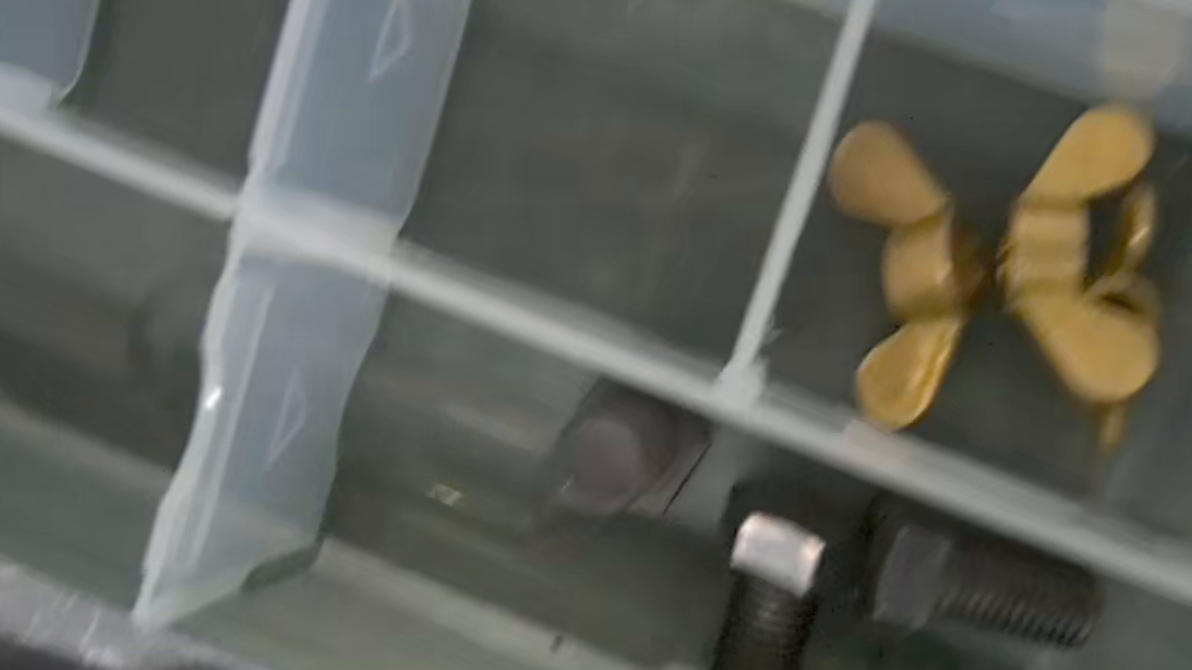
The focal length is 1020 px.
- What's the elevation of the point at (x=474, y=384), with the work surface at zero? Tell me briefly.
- It's 0 mm up.
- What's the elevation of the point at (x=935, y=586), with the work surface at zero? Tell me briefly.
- It's 27 mm up.
